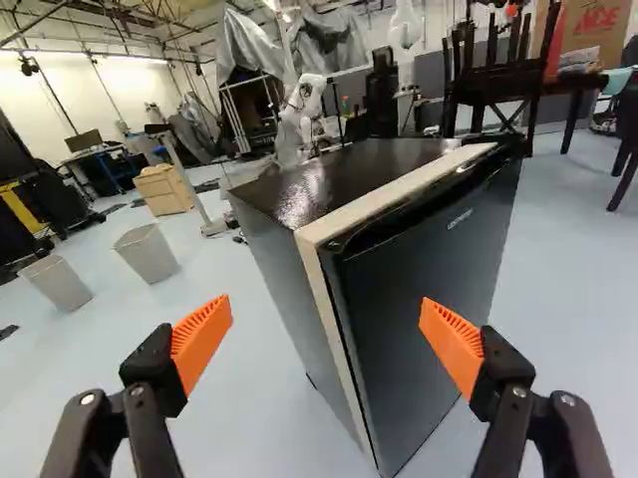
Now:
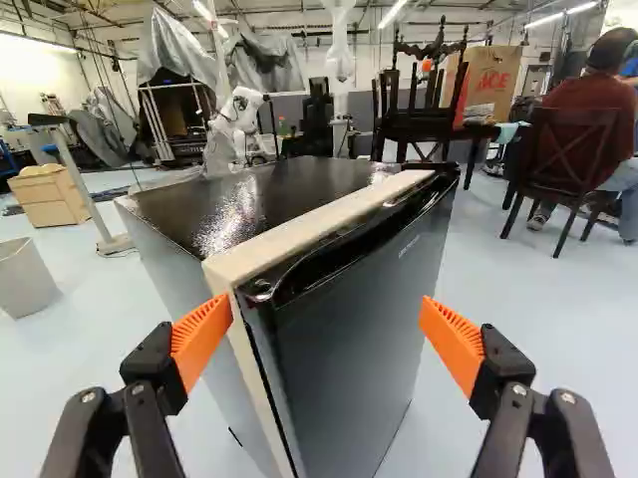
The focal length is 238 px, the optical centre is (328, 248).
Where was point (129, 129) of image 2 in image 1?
[214, 128]
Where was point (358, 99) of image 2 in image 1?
[426, 63]
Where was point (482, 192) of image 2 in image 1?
[586, 155]
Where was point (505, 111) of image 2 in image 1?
[616, 53]
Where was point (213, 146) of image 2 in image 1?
[283, 136]
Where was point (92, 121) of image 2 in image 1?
[186, 124]
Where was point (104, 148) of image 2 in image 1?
[197, 147]
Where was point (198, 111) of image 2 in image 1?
[270, 104]
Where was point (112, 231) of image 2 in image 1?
[211, 216]
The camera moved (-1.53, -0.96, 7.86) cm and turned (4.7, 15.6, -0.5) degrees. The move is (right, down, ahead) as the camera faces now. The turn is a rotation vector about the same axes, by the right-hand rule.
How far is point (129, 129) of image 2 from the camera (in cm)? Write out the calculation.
Match in image 1: (214, 128)
Lens distortion: small
Without the rotation = (214, 128) rotated by (-4.7, -15.6, 0.5) degrees = (129, 130)
Parallax in y = 130 − 129 = 1 px, too small to triangulate
Estimated depth ≈ 534.3 cm
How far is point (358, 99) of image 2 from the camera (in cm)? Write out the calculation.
Match in image 1: (426, 63)
Lens distortion: small
Without the rotation = (426, 63) rotated by (-4.7, -15.6, 0.5) degrees = (354, 104)
Parallax in y = 104 − 99 = 5 px, too small to triangulate
Estimated depth ≈ 321.0 cm
